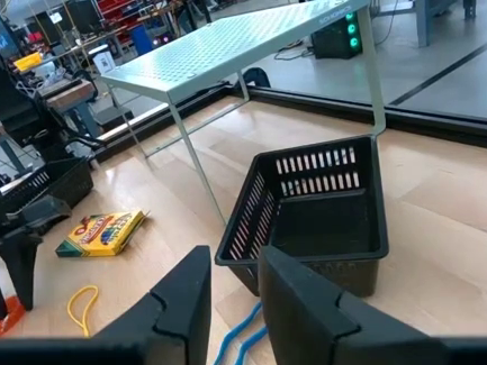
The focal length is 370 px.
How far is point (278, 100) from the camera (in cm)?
61.4
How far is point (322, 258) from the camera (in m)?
0.23
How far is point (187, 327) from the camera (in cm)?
6.1
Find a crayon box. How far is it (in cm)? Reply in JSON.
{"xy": [104, 234], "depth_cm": 44.4}
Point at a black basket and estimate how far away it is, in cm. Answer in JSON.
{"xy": [313, 219], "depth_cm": 33.8}
